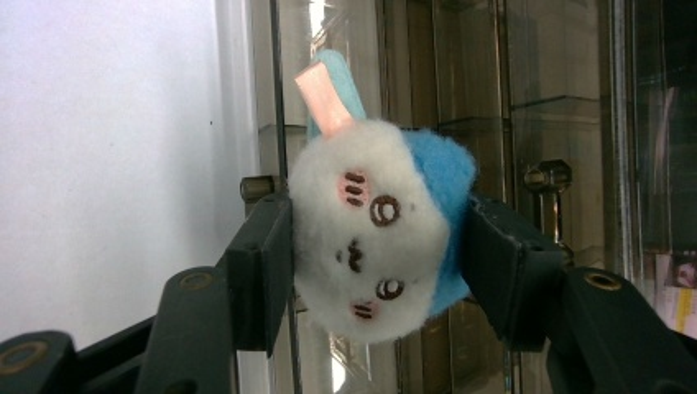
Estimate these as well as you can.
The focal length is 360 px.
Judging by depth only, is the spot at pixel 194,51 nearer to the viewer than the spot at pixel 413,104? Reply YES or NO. YES
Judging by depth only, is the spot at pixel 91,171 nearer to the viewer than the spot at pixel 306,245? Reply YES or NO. NO
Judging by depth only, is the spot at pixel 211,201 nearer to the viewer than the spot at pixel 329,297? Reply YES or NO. NO
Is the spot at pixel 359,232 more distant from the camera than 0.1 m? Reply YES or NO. NO
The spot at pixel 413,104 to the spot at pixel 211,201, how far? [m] 0.104
